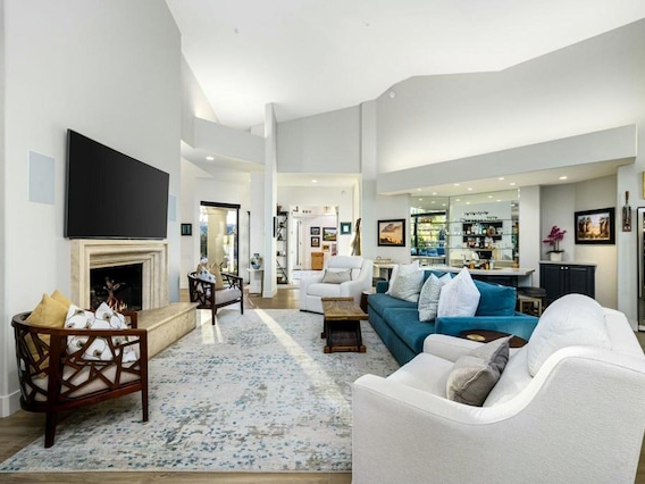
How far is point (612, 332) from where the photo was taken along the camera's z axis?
1.45 metres

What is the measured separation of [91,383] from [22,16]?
2631mm

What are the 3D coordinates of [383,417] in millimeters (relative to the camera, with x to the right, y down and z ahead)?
(249, 721, 1362)

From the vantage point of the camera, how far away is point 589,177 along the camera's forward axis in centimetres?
563

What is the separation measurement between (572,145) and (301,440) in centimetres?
532

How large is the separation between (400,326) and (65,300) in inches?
107

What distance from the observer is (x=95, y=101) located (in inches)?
126

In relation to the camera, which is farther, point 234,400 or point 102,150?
point 102,150

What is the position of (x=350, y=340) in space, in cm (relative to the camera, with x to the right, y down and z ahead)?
(31, 109, 367)

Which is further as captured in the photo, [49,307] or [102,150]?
[102,150]

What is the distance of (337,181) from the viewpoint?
926 centimetres

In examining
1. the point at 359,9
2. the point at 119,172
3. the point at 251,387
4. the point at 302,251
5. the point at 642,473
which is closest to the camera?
the point at 642,473

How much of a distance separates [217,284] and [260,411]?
3.44 metres

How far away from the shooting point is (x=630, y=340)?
4.45 ft

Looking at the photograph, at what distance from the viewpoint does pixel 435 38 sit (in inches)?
217

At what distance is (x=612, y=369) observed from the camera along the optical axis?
3.39 feet

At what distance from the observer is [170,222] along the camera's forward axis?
195 inches

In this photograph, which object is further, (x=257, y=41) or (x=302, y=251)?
(x=302, y=251)

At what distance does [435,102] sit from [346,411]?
21.7ft

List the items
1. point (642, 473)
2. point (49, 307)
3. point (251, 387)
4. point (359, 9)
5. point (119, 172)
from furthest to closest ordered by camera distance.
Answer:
point (359, 9) > point (119, 172) > point (251, 387) > point (49, 307) > point (642, 473)

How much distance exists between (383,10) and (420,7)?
522 millimetres

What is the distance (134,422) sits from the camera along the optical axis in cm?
219

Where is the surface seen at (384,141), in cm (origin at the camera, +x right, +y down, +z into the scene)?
(144, -234, 773)
